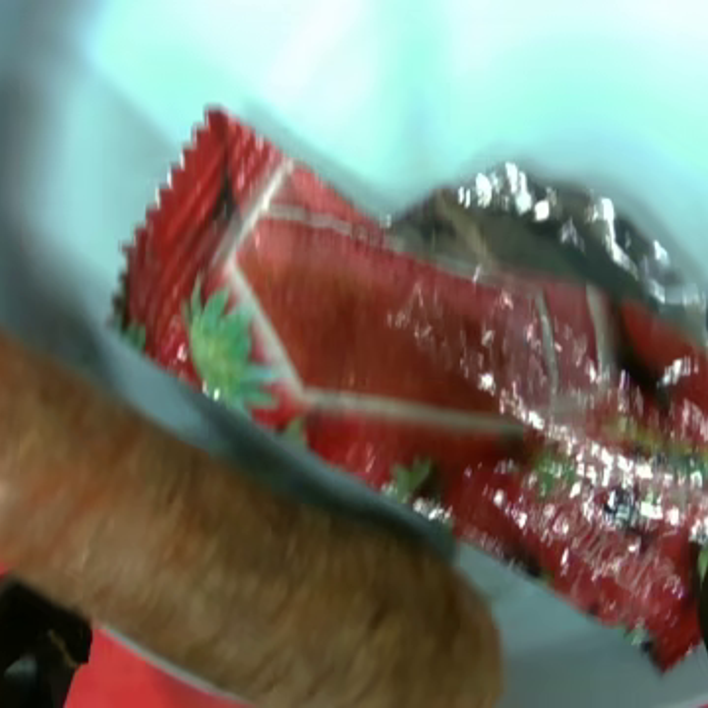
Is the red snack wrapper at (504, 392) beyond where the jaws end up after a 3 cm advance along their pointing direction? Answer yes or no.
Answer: No.
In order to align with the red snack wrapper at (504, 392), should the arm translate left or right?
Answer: Right.
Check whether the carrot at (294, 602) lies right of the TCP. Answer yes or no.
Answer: No.
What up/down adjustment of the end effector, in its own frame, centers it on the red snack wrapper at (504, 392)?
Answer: Up 2.2 cm.
